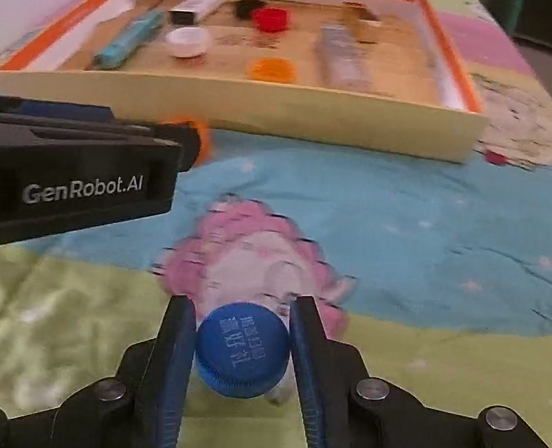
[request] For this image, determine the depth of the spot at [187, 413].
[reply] 0.130 m
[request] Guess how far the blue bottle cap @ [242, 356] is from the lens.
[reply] 0.118 m
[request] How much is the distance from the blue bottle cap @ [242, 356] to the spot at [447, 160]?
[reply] 0.166 m
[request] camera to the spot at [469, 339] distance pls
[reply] 0.152 m
